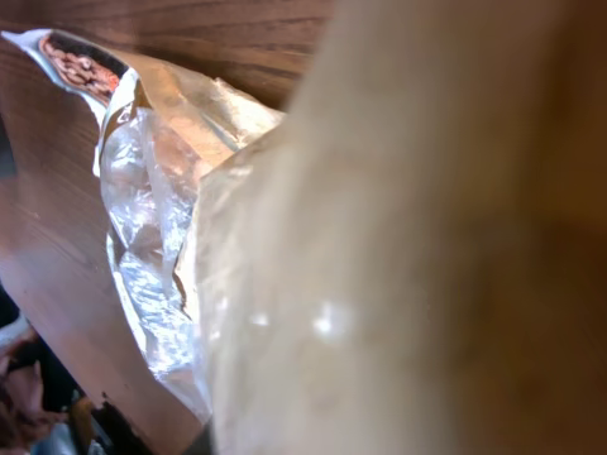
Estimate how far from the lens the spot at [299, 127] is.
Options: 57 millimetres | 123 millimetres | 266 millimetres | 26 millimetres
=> 123 millimetres
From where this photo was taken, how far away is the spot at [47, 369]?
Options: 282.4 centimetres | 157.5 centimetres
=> 157.5 centimetres
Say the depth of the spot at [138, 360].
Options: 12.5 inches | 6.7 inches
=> 12.5 inches
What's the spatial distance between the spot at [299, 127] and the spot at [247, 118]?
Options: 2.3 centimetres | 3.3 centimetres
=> 2.3 centimetres
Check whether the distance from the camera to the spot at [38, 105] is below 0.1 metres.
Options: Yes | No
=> No
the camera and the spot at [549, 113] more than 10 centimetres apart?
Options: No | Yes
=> No
